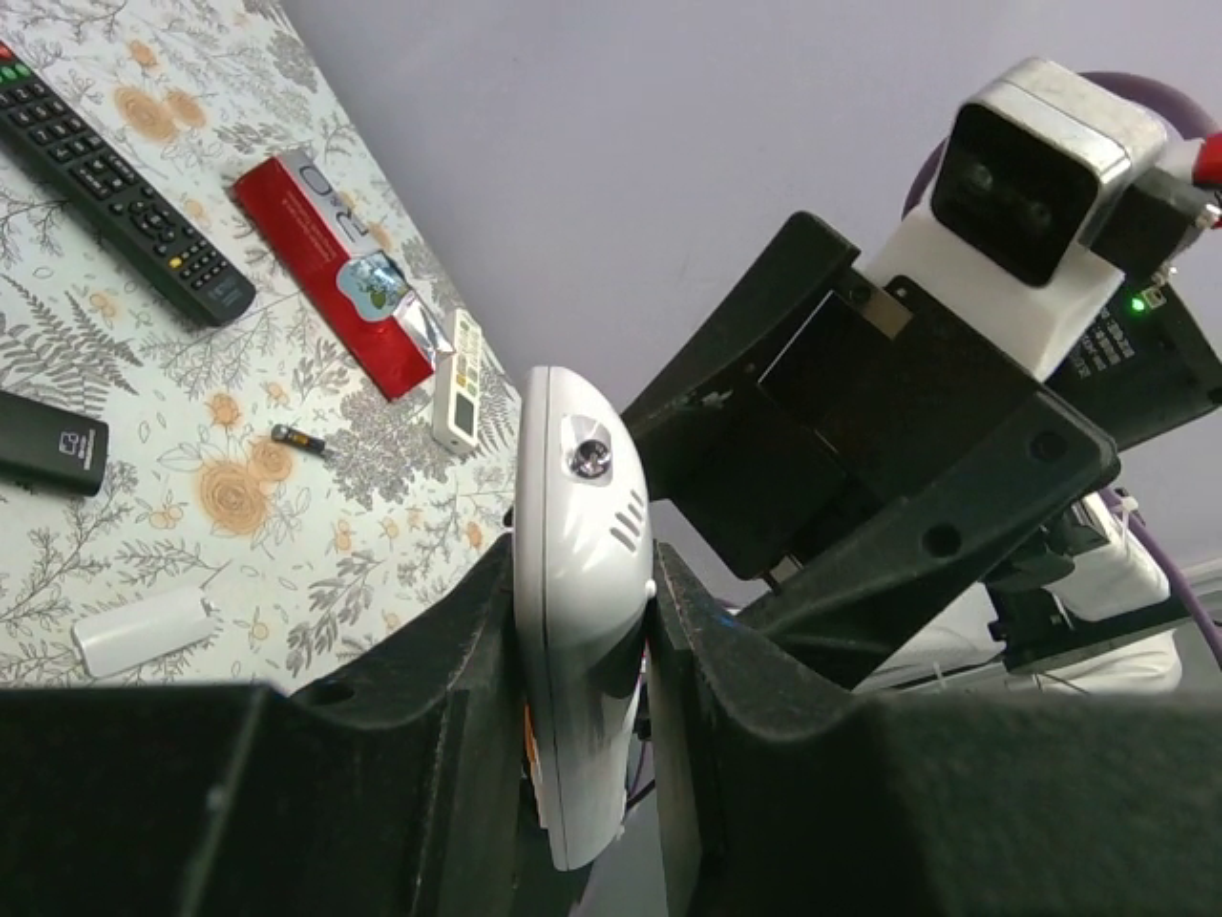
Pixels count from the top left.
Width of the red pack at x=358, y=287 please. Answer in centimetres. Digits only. 6.3
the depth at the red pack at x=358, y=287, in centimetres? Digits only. 54.3
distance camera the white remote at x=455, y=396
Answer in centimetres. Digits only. 61.9
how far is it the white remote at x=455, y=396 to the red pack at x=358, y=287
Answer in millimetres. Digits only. 119
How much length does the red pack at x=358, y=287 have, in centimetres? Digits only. 18.1
